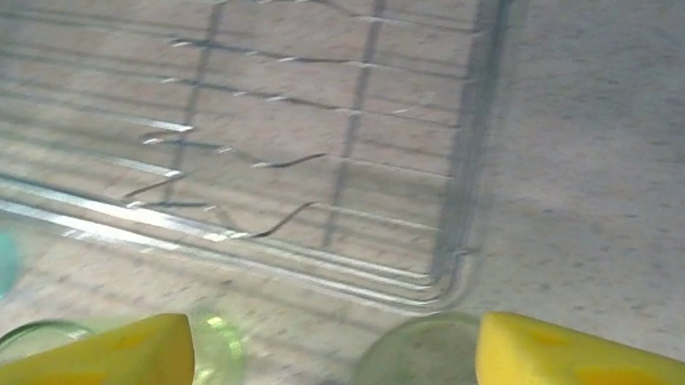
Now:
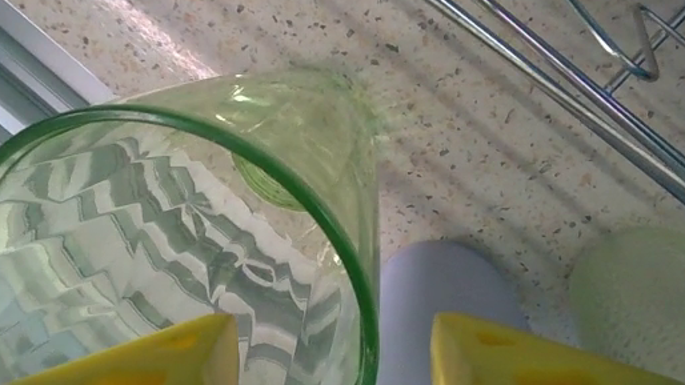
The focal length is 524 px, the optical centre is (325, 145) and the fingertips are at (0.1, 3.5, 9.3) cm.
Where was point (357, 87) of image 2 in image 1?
[218, 314]
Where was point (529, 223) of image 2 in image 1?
[356, 354]
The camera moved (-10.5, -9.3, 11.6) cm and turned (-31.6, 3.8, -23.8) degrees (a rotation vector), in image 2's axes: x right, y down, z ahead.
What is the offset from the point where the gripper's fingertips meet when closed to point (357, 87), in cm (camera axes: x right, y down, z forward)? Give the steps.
Match in image 1: (218, 314)
Lens distortion: small
Corrected for the turn = (218, 314) rotated by (31.6, -3.8, 23.8) degrees = (182, -41)
Parallax in x = 182 - 357 = -175 px
Pixels from centre = 182 - 325 = -143 px
Depth = (focal length × move right - pixels from centre × move ahead) / parallax = (524 × (-10.5) - (-143) × 11.6) / (-175) = (-5502 - (-1658.8)) / (-175) = -3843.2 / (-175) = 22.0 cm
Right of the camera = (x - centre x) × depth / focal length = (357 - 325) × 22.0 / 524 = 1.3 cm
Down from the camera = (y - centre y) × depth / focal length = (87 - 145) × 22.0 / 524 = -2.4 cm
From the fingertips = (right, down, depth) - fingertips = (1.3, -2.4, 22.0) - (0.1, 3.5, 9.3) = (1.2, -5.9, 12.7) cm
Would the fingertips close on that exact spot? no
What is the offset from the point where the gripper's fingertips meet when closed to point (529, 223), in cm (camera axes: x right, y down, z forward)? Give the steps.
Match in image 1: (356, 354)
Lens distortion: small
Corrected for the turn = (356, 354) rotated by (31.6, -3.8, 23.8) degrees = (297, 50)
Parallax in x = 297 - 529 = -232 px
Pixels from centre = 297 - 325 = -28 px
Depth = (focal length × move right - pixels from centre × move ahead) / parallax = (524 × (-10.5) - (-28) × 11.6) / (-232) = (-5502 - (-324.8)) / (-232) = -5177.2 / (-232) = 22.3 cm
Right of the camera = (x - centre x) × depth / focal length = (529 - 325) × 22.3 / 524 = 8.7 cm
Down from the camera = (y - centre y) × depth / focal length = (223 - 145) × 22.3 / 524 = 3.3 cm
From the fingertips = (right, down, depth) - fingertips = (8.7, 3.3, 22.3) - (0.1, 3.5, 9.3) = (8.6, -0.2, 13.0) cm
Would the fingertips close on that exact spot? no
